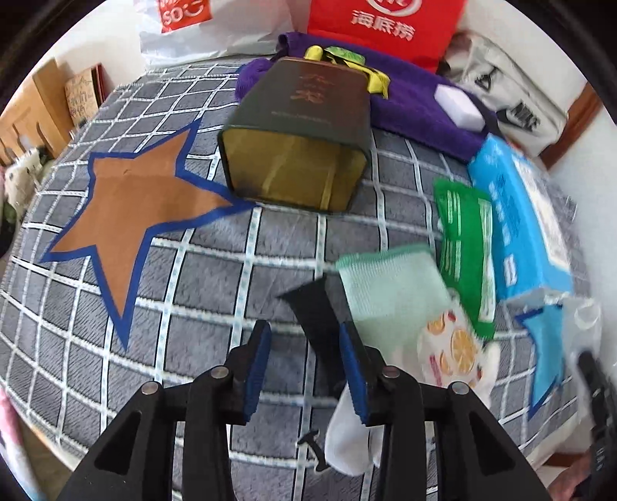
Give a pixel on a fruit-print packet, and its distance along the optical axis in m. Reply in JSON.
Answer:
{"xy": [451, 347], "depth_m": 0.106}

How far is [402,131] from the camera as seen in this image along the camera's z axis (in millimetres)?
193

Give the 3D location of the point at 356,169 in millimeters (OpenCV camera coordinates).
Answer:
(27, -51, 113)

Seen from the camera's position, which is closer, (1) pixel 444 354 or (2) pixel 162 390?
(2) pixel 162 390

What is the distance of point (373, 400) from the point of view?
6.7cm

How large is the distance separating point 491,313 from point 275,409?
0.506ft

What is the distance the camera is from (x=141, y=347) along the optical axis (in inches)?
4.31

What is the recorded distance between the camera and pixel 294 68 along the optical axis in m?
0.13

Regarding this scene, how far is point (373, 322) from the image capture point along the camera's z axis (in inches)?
4.84

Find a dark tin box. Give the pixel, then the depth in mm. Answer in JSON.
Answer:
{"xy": [297, 154], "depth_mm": 111}

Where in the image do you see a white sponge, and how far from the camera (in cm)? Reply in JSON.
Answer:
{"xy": [459, 104], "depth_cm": 21.8}

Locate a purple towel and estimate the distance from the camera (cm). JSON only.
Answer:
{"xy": [417, 104], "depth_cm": 23.6}

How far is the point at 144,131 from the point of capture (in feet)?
0.56

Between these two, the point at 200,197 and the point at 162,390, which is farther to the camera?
the point at 200,197

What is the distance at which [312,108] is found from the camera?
0.11 meters

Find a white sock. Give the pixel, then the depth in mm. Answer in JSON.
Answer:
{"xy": [351, 436], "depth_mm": 86}

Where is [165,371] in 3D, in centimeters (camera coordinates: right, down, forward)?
(-7.8, 5.8, 10.8)

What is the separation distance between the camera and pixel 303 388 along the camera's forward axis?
115 mm

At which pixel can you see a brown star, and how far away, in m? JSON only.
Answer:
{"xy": [143, 216], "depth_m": 0.138}

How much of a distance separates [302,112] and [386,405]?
0.443 feet

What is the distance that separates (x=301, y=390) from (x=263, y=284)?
63 millimetres

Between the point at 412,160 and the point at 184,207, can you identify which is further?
the point at 412,160

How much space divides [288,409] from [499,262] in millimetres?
199
